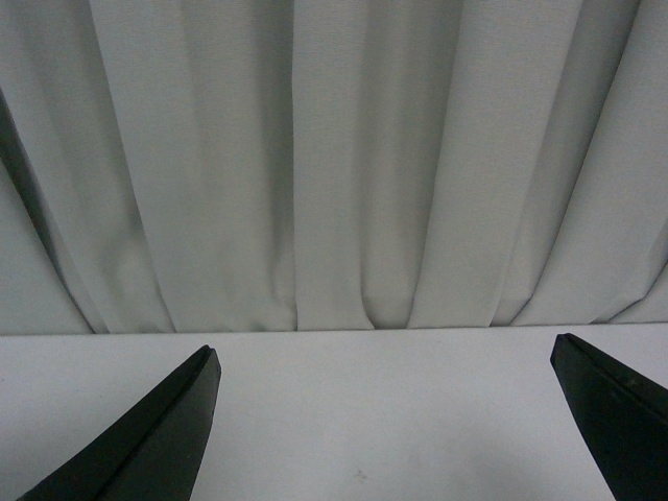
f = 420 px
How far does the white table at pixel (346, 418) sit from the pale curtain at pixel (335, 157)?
9.3 in

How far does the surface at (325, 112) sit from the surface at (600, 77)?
8.7 in

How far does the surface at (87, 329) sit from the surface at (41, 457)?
6.3 in

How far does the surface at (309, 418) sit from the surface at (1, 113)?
14.6 in

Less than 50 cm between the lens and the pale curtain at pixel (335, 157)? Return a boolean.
True

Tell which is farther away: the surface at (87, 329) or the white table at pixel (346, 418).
The surface at (87, 329)

